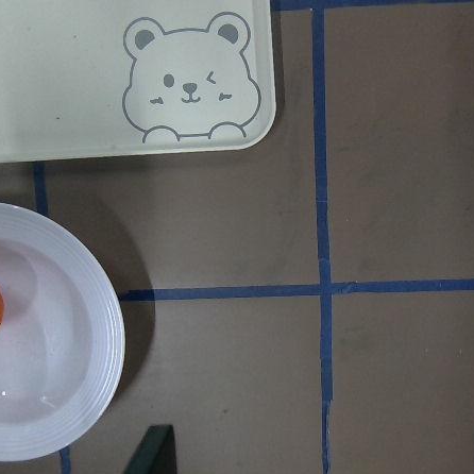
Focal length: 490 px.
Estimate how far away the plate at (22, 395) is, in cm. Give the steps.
Real span ≈ 21.2 cm
Opposite edges: (34, 212), (34, 457)
Span in pixels = 457 - 212 = 245 px
Distance = focal length × real span / span in pixels = 490 × 21.2 / 245 = 42.4 cm
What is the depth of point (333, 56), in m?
0.405
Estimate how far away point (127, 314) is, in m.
0.433
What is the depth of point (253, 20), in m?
0.401
